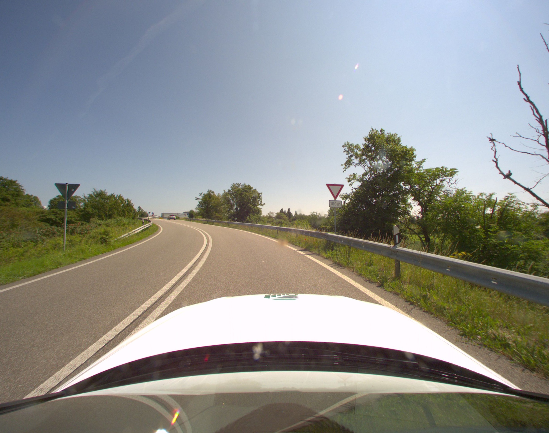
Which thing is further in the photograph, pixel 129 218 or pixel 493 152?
pixel 129 218

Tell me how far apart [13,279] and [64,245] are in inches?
216

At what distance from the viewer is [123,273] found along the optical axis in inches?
236

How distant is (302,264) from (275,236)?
27.1 ft

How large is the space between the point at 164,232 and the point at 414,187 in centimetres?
2043

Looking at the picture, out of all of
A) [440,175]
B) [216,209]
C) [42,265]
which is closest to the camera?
[42,265]

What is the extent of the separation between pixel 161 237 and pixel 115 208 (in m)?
21.9

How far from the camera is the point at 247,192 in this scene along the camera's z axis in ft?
123

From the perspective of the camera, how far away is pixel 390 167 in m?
9.60

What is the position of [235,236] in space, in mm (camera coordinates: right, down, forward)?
(-3123, 1544, 16685)

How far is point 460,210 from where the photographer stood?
6.69m

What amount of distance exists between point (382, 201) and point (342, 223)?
115 inches

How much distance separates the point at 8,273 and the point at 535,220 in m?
14.8

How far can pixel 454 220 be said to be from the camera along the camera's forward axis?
6.73m

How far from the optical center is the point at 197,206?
7487 centimetres

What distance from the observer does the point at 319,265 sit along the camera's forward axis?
251 inches

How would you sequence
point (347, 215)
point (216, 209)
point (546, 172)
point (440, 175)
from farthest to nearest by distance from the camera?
point (216, 209)
point (347, 215)
point (440, 175)
point (546, 172)

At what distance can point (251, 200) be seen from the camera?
3995 centimetres

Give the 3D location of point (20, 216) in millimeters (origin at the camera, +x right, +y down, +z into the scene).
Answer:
(-21706, -22, 18243)

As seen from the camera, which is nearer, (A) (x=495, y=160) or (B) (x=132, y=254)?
(A) (x=495, y=160)

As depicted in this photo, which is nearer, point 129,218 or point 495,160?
point 495,160

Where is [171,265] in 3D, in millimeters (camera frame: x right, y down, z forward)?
(-3353, 1579, 6862)

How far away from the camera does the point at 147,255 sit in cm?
894
